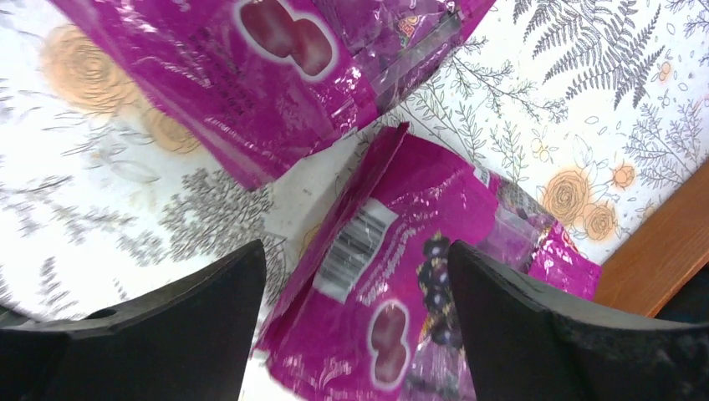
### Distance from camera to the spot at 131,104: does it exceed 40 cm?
no

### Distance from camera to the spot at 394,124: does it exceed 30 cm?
no

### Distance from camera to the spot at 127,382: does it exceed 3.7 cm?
yes

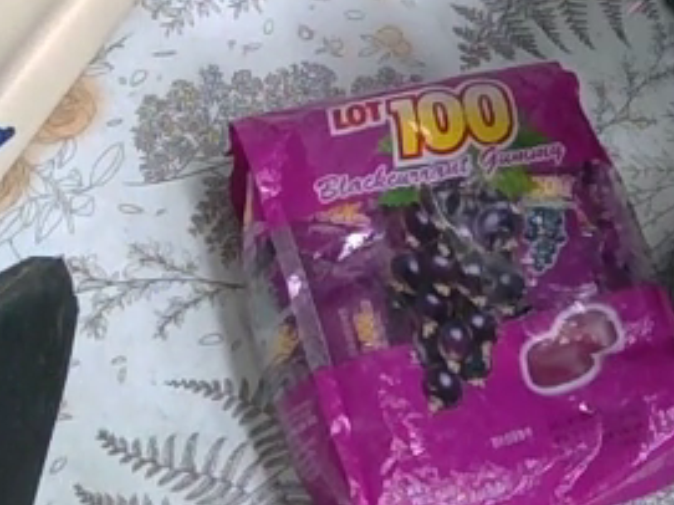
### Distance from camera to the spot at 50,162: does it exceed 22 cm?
yes

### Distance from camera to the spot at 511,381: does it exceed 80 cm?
no

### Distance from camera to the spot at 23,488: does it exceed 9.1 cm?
yes

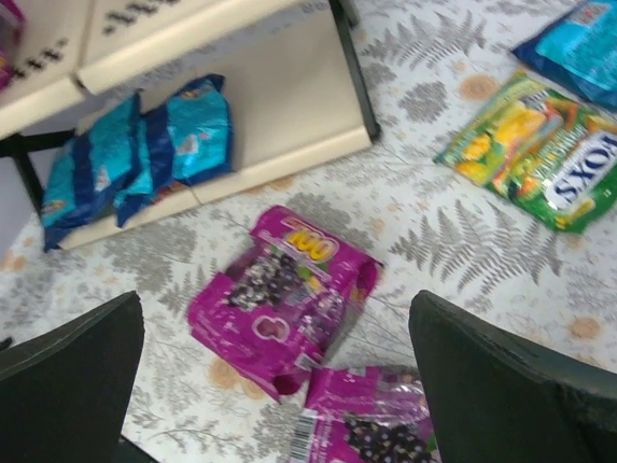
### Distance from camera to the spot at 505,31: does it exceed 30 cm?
yes

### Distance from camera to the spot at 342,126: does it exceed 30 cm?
yes

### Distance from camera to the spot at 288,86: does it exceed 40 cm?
yes

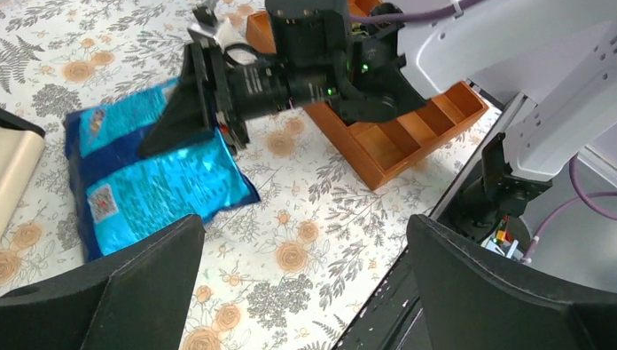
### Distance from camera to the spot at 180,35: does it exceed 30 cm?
yes

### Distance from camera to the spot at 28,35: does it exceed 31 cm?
yes

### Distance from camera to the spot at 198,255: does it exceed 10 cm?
yes

